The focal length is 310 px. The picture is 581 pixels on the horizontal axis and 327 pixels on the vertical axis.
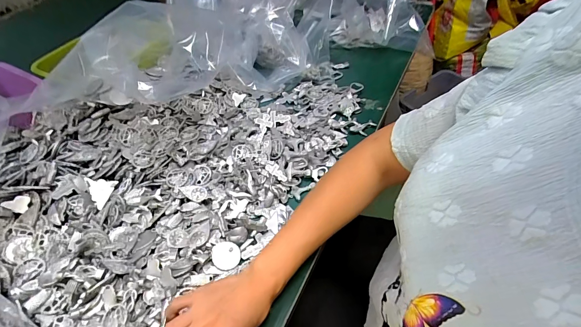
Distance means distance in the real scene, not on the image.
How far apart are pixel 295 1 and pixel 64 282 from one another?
0.69 m

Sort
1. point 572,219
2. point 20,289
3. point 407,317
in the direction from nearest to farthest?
point 572,219, point 407,317, point 20,289

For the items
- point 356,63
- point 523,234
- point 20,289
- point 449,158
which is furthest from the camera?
point 356,63

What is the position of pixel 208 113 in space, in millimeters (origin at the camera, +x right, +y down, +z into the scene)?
(-163, -100, 623)

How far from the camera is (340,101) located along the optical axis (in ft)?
2.04

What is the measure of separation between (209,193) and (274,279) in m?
0.18

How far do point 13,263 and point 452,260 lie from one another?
0.49 m

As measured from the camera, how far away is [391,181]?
0.40m

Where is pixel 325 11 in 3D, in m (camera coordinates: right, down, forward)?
(0.087, -0.373, 0.771)

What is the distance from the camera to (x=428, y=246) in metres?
0.24

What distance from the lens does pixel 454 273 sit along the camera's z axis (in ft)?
0.72

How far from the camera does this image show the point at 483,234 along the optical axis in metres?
0.21

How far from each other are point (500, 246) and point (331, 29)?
27.98 inches

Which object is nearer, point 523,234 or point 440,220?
point 523,234

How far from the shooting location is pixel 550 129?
8.02 inches

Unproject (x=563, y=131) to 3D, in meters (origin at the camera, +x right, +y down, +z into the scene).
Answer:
(0.171, -0.020, 0.197)

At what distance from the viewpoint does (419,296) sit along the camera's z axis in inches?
9.01

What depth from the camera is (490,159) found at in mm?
229

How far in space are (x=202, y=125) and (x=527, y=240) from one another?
51.8 cm

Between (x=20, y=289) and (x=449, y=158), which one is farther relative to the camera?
(x=20, y=289)

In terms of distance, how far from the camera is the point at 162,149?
52.1cm

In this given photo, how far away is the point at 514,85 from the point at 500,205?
10.0cm

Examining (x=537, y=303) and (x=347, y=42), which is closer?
(x=537, y=303)
